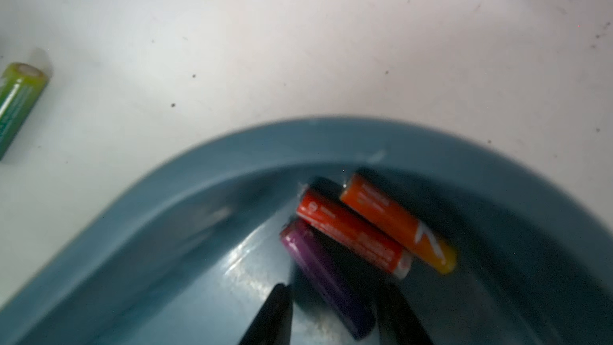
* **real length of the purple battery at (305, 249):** 5 centimetres.
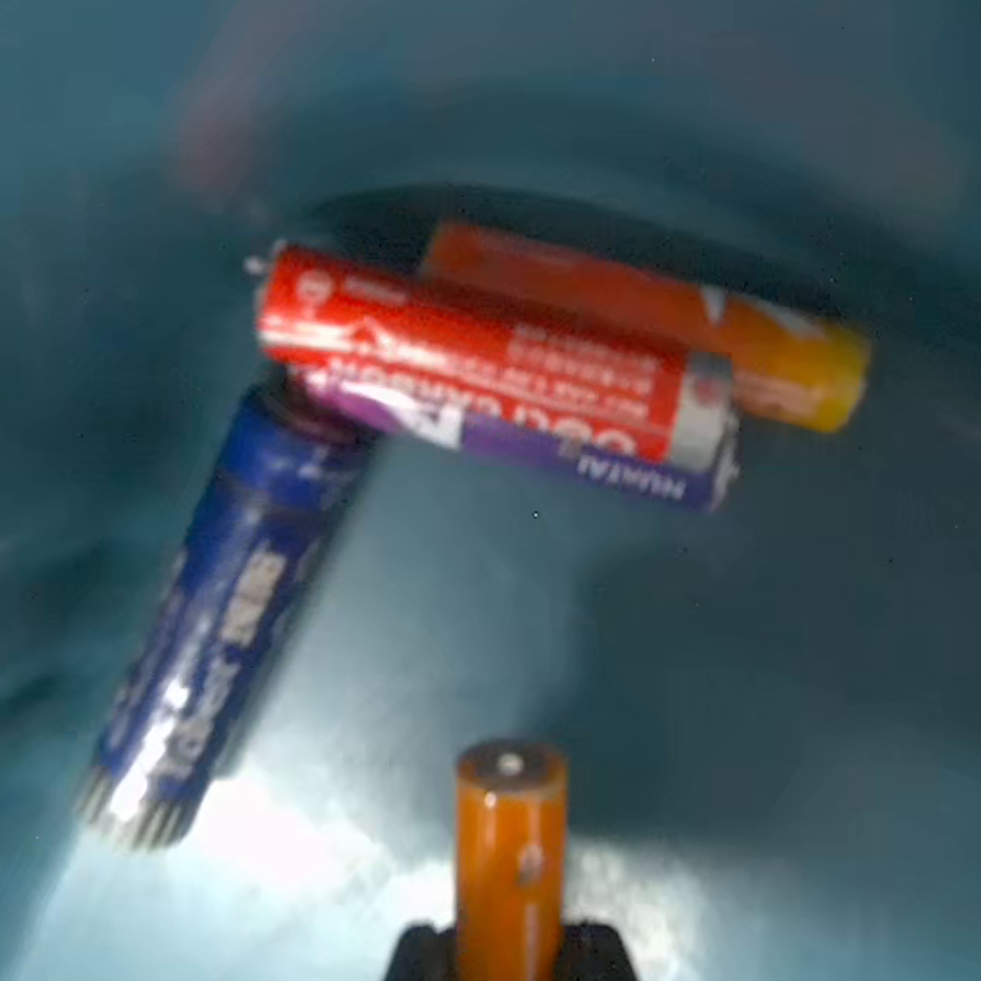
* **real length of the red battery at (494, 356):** 4 centimetres.
